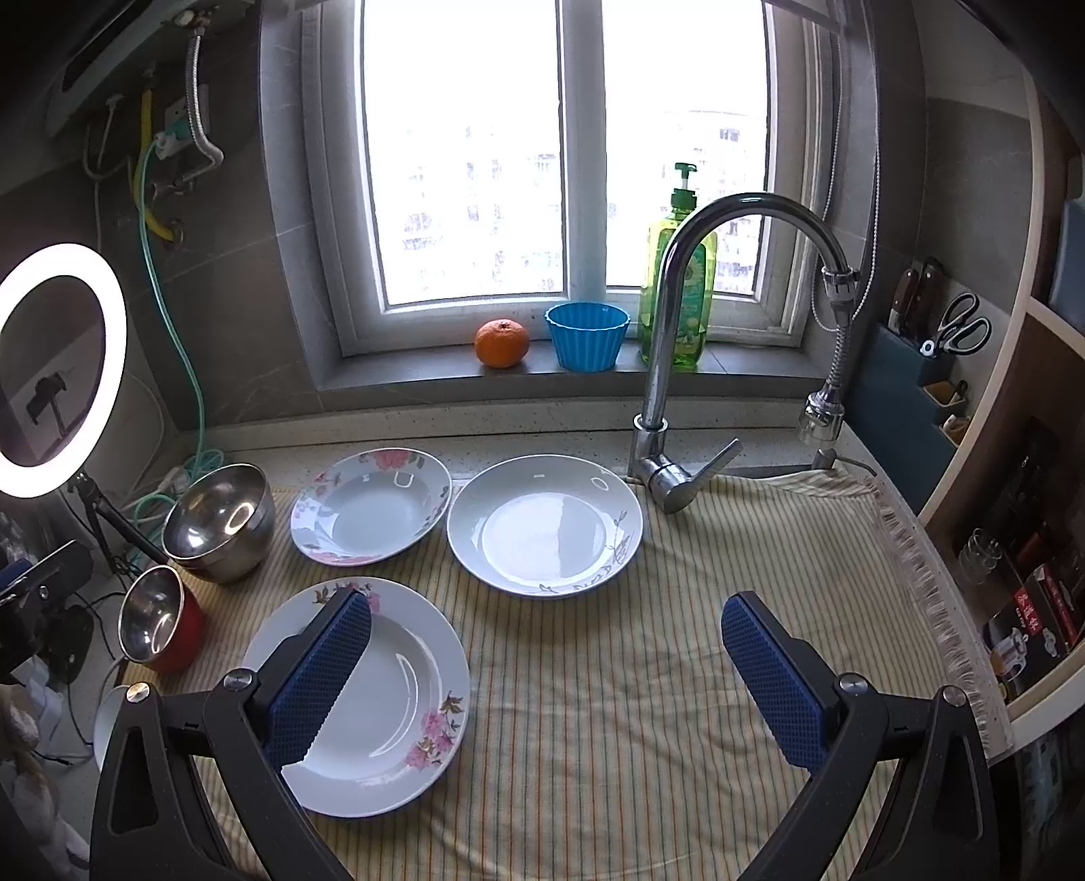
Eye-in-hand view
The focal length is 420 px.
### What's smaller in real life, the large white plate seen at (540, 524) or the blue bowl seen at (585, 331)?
blue bowl

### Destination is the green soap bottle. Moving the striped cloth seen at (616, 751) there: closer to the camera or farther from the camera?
farther

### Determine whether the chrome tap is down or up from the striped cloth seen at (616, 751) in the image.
up

